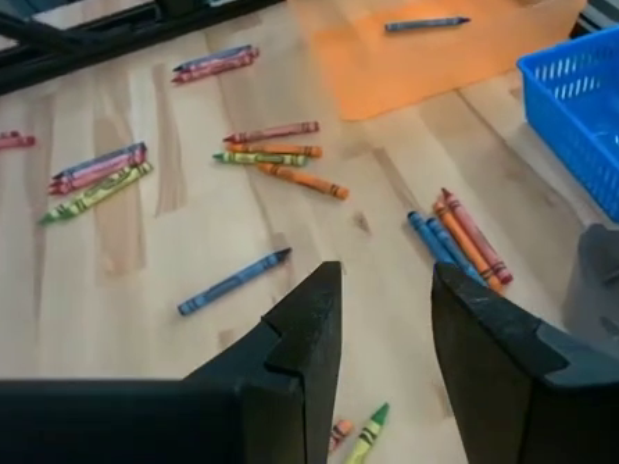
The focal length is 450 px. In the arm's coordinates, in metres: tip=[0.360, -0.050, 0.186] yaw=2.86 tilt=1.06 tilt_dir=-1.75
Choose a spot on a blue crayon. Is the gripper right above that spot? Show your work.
Blue crayon: at (274, 260)
Going straight down, the gripper lands at: (432, 454)
Offset right in the image ~ -0.105 m
Offset up in the image ~ 0.131 m
Image right, in the arm's axes = (cos(yaw), sin(yaw)) = (cos(2.86), sin(2.86)) = (-0.961, 0.278)
Image up, in the arm's axes = (-sin(yaw), cos(yaw)) = (-0.278, -0.961)
Move = offset right * image right + offset up * image up = -0.105 * (-0.961, 0.278) + 0.131 * (-0.278, -0.961) = (0.064, -0.155) m
Target = tip + move = (0.360, -0.050) + (0.064, -0.155) = (0.424, -0.205) m
Distance to move = sqrt(0.064**2 + (-0.155)**2) = 0.168 m
Lined up (within 0.02 m)? 0.168 >= 0.02, so no
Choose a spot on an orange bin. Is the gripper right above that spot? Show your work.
Orange bin: at (387, 70)
Going straight down, the gripper lands at: (432, 454)
Offset right in the image ~ -0.006 m
Offset up in the image ~ 0.281 m
Image right, in the arm's axes = (cos(yaw), sin(yaw)) = (cos(2.86), sin(2.86)) = (-0.961, 0.278)
Image up, in the arm's axes = (-sin(yaw), cos(yaw)) = (-0.278, -0.961)
Move = offset right * image right + offset up * image up = -0.006 * (-0.961, 0.278) + 0.281 * (-0.278, -0.961) = (-0.072, -0.272) m
Target = tip + move = (0.360, -0.050) + (-0.072, -0.272) = (0.288, -0.322) m
Distance to move = sqrt((-0.072)**2 + (-0.272)**2) = 0.281 m
Lined up (within 0.02 m)? 0.281 >= 0.02, so no
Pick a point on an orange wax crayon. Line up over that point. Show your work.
Orange wax crayon: at (289, 174)
Going straight down, the gripper lands at: (432, 454)
Offset right in the image ~ -0.100 m
Offset up in the image ~ 0.215 m
Image right, in the arm's axes = (cos(yaw), sin(yaw)) = (cos(2.86), sin(2.86)) = (-0.961, 0.278)
Image up, in the arm's axes = (-sin(yaw), cos(yaw)) = (-0.278, -0.961)
Move = offset right * image right + offset up * image up = -0.100 * (-0.961, 0.278) + 0.215 * (-0.278, -0.961) = (0.036, -0.234) m
Target = tip + move = (0.360, -0.050) + (0.036, -0.234) = (0.396, -0.284) m
Distance to move = sqrt(0.036**2 + (-0.234)**2) = 0.237 m
Lined up before the move (within 0.02 m)? 0.237 >= 0.02, so no
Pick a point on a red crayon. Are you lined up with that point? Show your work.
Red crayon: at (455, 206)
Going straight down, the gripper lands at: (432, 454)
Offset right in the image ~ 0.035 m
Offset up in the image ~ 0.167 m
Image right, in the arm's axes = (cos(yaw), sin(yaw)) = (cos(2.86), sin(2.86)) = (-0.961, 0.278)
Image up, in the arm's axes = (-sin(yaw), cos(yaw)) = (-0.278, -0.961)
Move = offset right * image right + offset up * image up = 0.035 * (-0.961, 0.278) + 0.167 * (-0.278, -0.961) = (-0.080, -0.151) m
Target = tip + move = (0.360, -0.050) + (-0.080, -0.151) = (0.280, -0.201) m
Distance to move = sqrt((-0.080)**2 + (-0.151)**2) = 0.171 m
Lined up (within 0.02 m)? 0.171 >= 0.02, so no
